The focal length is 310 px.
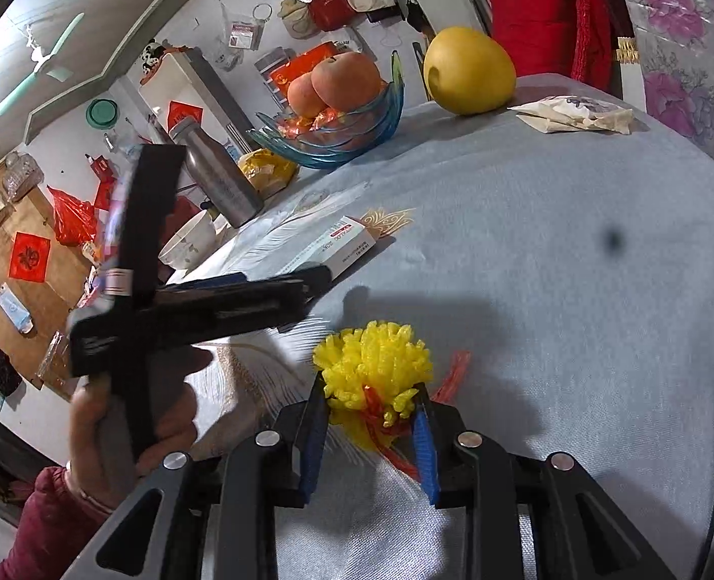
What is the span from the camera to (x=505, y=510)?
4.9 centimetres

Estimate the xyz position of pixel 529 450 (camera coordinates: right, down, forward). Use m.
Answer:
(0.066, 0.062, 0.095)

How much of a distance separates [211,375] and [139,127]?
3427 mm

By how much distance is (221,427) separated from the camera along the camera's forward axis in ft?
0.63

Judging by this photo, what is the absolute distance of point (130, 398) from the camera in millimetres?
108

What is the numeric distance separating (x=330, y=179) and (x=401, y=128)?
0.489 ft

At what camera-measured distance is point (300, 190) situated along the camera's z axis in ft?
1.45

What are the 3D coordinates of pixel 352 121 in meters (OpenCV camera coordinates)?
(-0.007, -0.221, 0.367)

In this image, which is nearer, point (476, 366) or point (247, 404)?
point (476, 366)

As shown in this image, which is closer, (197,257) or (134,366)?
(134,366)

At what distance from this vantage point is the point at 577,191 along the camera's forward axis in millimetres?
174

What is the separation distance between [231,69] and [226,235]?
8.097 feet

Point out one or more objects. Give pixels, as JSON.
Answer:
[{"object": "yellow foam fruit net", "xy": [373, 362]}]

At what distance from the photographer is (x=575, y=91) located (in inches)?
11.70

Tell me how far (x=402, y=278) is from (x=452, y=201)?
0.284ft

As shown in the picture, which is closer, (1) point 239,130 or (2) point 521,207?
(2) point 521,207

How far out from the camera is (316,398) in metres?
0.10

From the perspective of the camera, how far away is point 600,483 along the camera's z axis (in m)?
0.07
